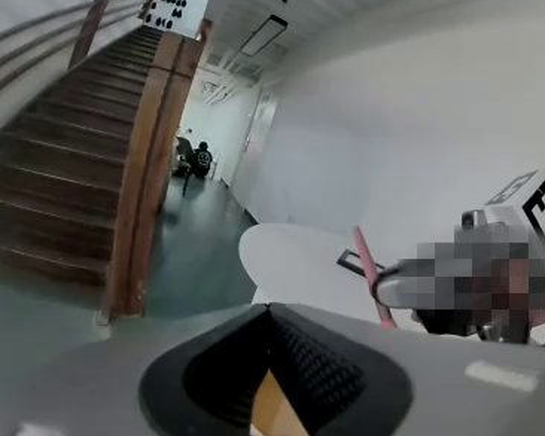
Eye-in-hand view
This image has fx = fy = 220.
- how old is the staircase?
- can't tell from the photo
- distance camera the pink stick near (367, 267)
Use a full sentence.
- In camera coordinates, the pink stick near (367, 267) has a depth of 0.19 m.
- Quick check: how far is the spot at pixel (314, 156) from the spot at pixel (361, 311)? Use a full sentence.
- The segment joining the spot at pixel (314, 156) and the spot at pixel (361, 311) has a length of 1.81 m.
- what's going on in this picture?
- a black gripper is in front of a white table with a pink stick-like object on it, with a dark staircase on the left and a hallway with people in the background.
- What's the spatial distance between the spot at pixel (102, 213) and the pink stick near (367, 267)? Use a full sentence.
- From the spot at pixel (102, 213) to the pink stick near (367, 267) it is 1.60 m.
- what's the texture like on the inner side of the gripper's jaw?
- it has a fine, bumpy grid-like texture.
